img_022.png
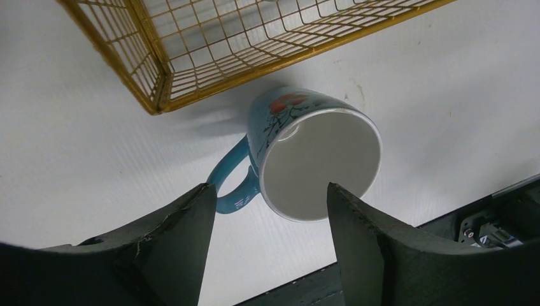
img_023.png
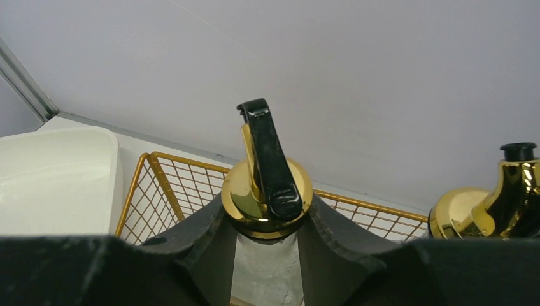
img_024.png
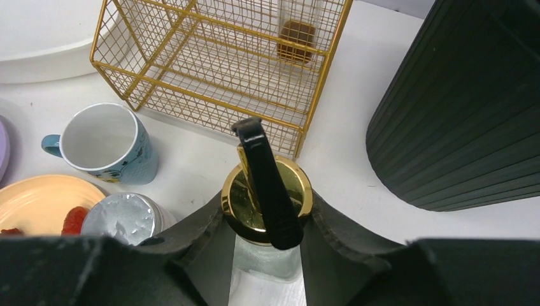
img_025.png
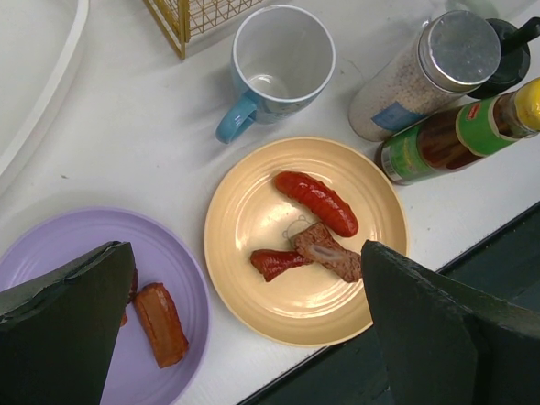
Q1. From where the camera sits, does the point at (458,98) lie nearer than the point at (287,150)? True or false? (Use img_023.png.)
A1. True

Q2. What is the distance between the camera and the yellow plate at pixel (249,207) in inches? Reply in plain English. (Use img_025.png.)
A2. Roughly 15.4 inches.

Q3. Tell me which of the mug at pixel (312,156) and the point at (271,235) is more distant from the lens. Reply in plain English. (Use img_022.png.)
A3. That's the point at (271,235).

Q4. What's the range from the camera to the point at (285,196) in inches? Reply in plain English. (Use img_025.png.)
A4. Its depth is about 15.8 inches.

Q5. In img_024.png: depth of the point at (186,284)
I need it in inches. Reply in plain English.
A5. It's roughly 2.2 inches from the lens.

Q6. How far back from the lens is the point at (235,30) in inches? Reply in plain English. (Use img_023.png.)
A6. Around 12.7 inches.

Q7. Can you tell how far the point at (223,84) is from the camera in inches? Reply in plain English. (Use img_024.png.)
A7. Looks like 17.2 inches.

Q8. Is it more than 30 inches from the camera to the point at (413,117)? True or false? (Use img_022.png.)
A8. False

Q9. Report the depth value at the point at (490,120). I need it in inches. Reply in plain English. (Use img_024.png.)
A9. 7.5 inches or so.

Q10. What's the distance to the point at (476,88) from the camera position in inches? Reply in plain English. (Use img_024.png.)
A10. Looks like 7.3 inches.

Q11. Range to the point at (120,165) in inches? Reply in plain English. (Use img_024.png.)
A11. 11.2 inches.

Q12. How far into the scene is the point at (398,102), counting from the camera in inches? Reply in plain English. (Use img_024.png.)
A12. Around 11.3 inches.

